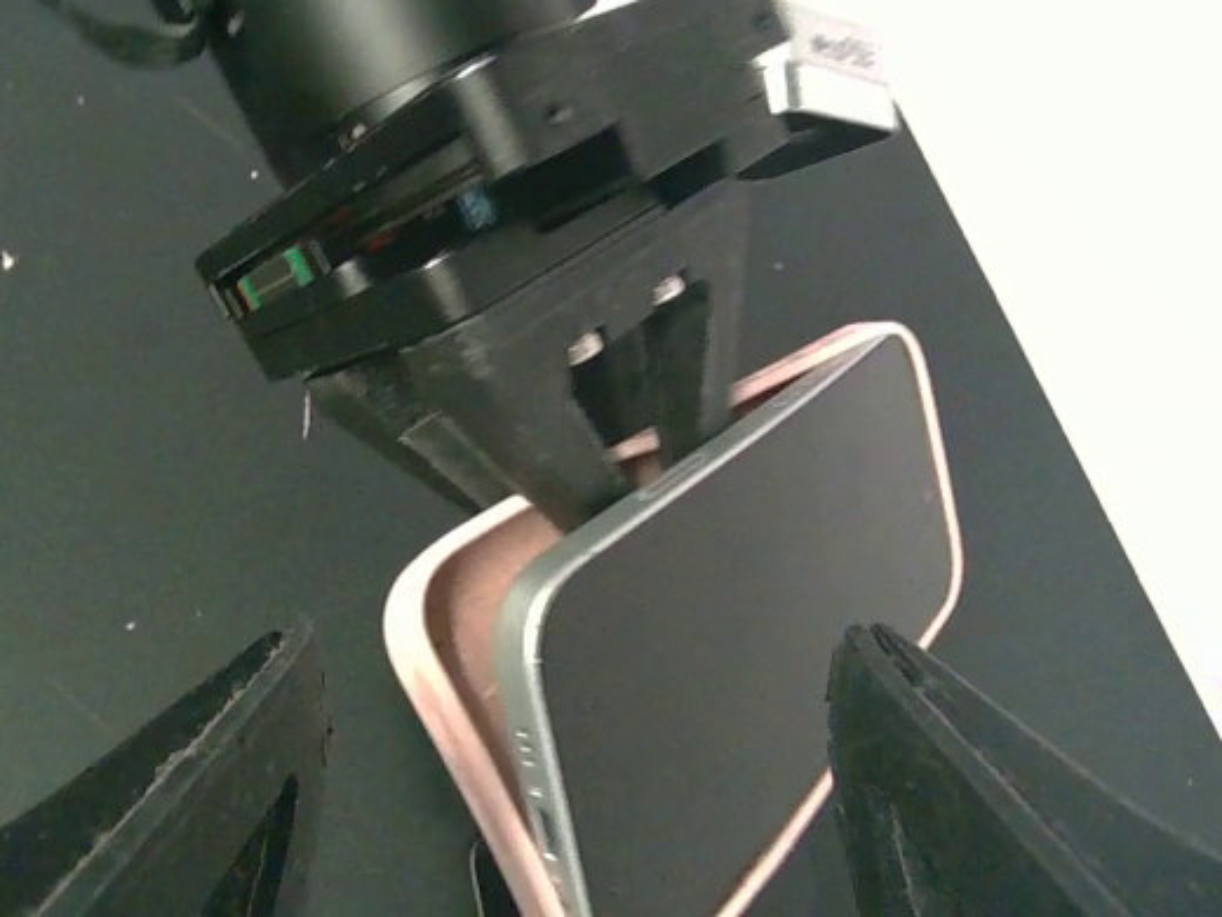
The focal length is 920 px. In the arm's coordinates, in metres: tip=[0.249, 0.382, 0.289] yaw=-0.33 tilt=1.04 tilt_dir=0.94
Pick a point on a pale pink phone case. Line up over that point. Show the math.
Pale pink phone case: pixel (447, 598)
Spot straight below the gripper: (419, 737)
Offset right in the image ≈ 0.002 m
Offset up in the image ≈ 0.020 m
Image right, in the arm's axes = (cos(yaw), sin(yaw)) = (cos(-0.33), sin(-0.33)) = (0.946, -0.324)
Image up, in the arm's axes = (-sin(yaw), cos(yaw)) = (0.324, 0.946)
Move = offset right × image right + offset up × image up = 0.002 × (0.946, -0.324) + 0.020 × (0.324, 0.946) = (0.008, 0.018) m
New position = tip + move = (0.249, 0.382) + (0.008, 0.018) = (0.257, 0.400) m
Distance to move = √(0.008² + 0.018²) = 0.01970 m
Lined up before moving (within 0.02 m)? 0.01970 < 0.02, so yes
